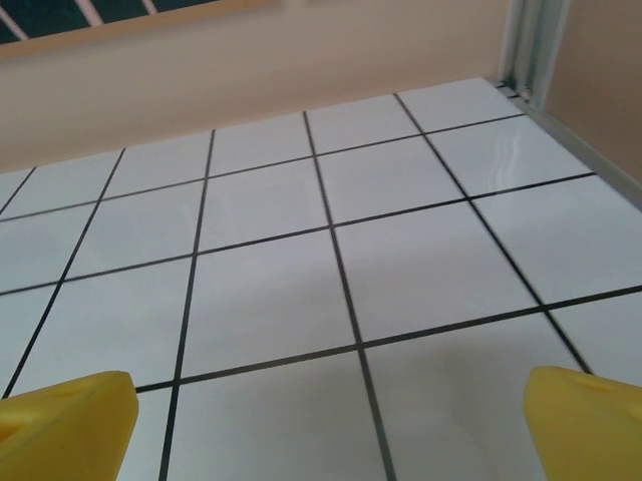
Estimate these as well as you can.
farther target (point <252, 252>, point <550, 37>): point <550, 37>
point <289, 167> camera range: 350 millimeters
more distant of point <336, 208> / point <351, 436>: point <336, 208>
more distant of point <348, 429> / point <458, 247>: point <458, 247>
